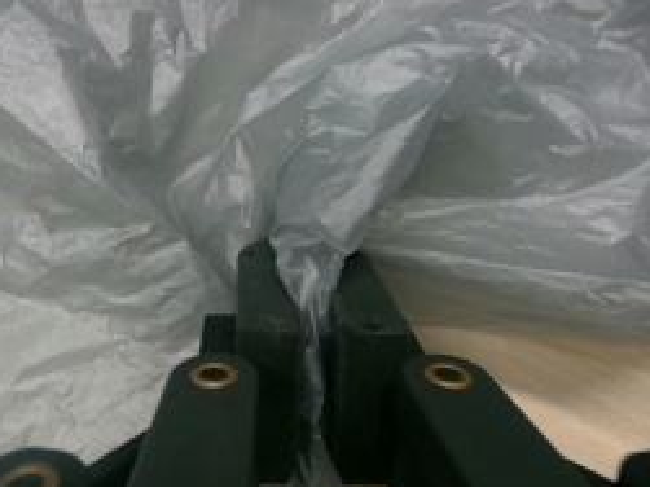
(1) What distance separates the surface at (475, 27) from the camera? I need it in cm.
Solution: 14.6 centimetres
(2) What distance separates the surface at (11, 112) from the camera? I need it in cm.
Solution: 15.1 centimetres
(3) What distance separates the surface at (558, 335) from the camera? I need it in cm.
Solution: 13.4 centimetres
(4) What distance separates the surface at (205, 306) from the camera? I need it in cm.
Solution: 13.6 centimetres
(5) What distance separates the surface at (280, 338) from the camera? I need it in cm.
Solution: 8.0 centimetres
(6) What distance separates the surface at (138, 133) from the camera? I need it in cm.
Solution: 15.7 centimetres
